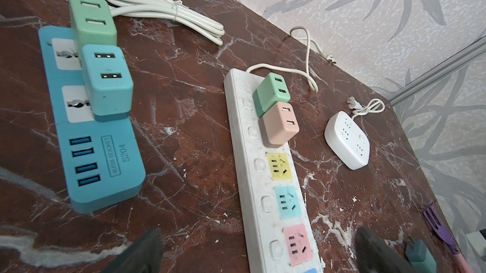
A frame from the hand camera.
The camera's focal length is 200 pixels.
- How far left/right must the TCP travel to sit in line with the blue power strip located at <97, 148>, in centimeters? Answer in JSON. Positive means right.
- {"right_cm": -13}
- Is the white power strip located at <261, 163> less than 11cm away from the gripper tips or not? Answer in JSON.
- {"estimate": false}
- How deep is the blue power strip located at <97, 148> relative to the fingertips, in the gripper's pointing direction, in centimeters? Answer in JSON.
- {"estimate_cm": 8}
